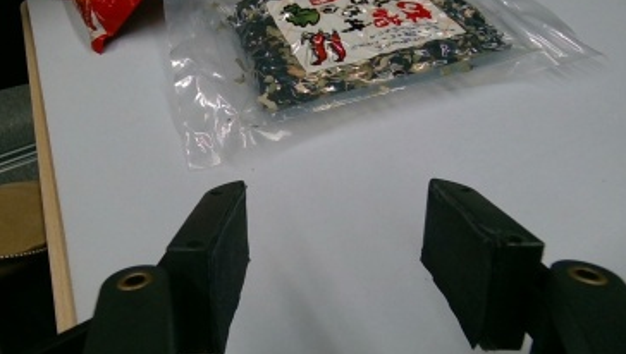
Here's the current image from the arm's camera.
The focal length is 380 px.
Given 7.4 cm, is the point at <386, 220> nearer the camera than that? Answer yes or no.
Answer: no
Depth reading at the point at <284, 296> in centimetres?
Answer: 16.1 cm
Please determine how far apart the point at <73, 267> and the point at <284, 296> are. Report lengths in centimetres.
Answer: 10.5 cm
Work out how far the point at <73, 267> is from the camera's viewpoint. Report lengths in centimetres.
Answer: 17.6 cm
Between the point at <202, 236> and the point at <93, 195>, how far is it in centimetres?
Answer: 16.4 cm
